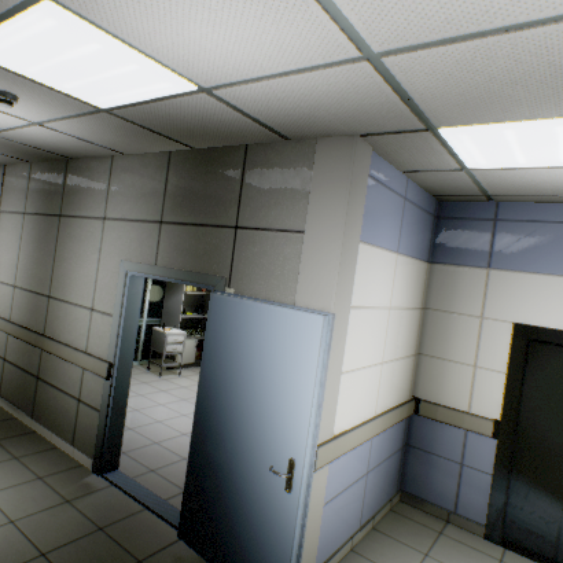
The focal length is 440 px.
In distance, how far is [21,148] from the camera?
4.63m

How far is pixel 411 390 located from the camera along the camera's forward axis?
5.05 meters

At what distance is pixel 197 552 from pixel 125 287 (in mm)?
2387

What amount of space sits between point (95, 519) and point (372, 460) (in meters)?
2.51

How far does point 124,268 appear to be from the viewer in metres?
4.27

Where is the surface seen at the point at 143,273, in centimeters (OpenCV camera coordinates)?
(-136, -8, 414)

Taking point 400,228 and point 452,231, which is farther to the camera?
point 452,231

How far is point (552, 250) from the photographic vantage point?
4522mm

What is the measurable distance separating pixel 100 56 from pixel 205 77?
1.84ft

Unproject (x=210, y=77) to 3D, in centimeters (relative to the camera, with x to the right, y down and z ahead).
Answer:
(-39, -112, 231)

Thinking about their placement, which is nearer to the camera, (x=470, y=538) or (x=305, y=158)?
(x=305, y=158)

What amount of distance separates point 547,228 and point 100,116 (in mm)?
4174

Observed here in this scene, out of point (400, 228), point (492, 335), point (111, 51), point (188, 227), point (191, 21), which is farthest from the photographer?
point (492, 335)

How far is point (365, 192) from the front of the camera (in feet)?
10.9

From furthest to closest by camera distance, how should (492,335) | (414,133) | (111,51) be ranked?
(492,335)
(414,133)
(111,51)

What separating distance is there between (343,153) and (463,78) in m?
1.05

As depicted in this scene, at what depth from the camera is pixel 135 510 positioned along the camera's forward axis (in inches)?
153

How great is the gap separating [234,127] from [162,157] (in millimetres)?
1271

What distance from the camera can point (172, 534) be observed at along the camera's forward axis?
12.0ft

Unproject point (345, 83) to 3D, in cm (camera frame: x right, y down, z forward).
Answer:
(31, -102, 226)

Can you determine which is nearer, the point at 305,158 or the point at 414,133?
the point at 414,133

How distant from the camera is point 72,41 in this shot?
2.01 meters

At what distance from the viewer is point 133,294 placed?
4328 millimetres
